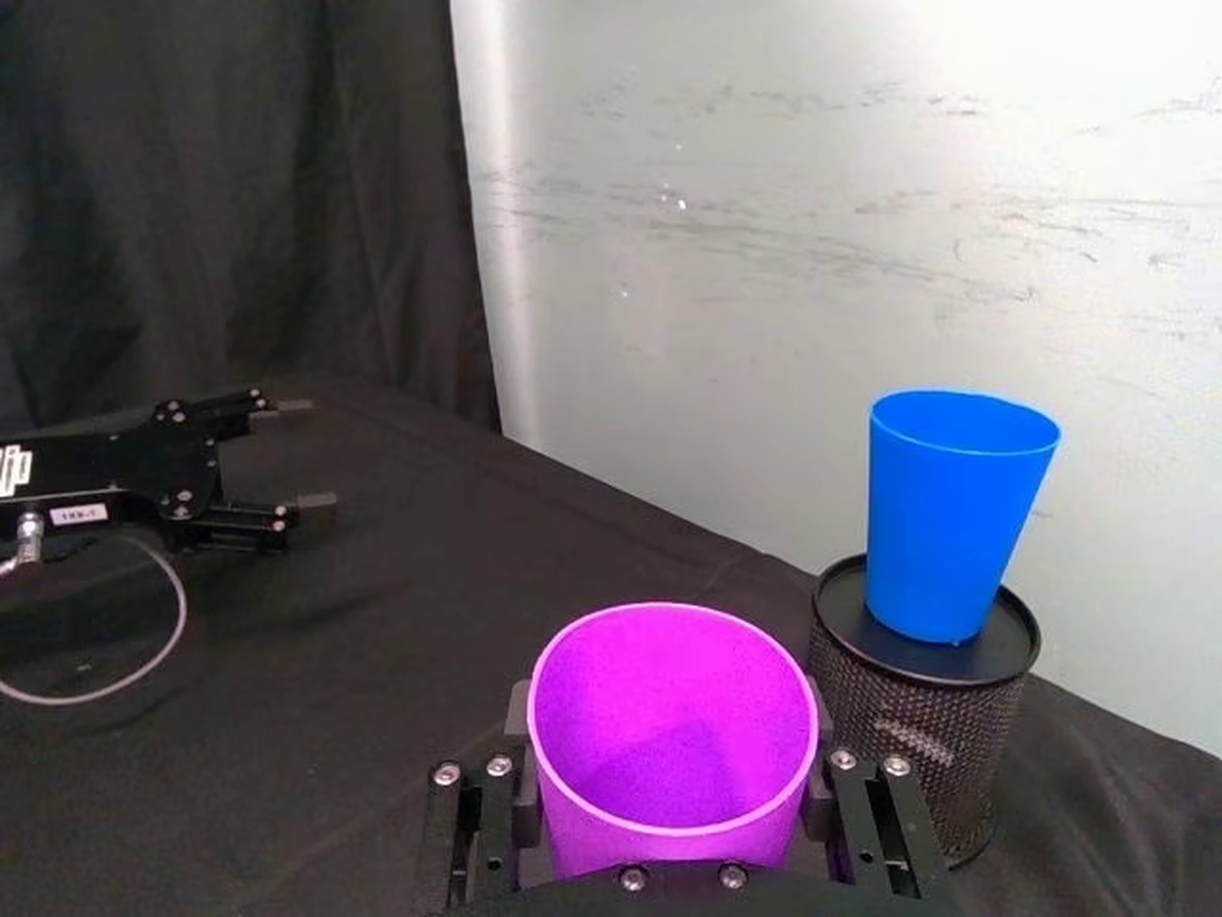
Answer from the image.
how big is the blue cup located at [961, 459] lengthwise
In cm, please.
9.3 cm.

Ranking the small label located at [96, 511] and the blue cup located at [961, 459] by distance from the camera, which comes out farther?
The small label.

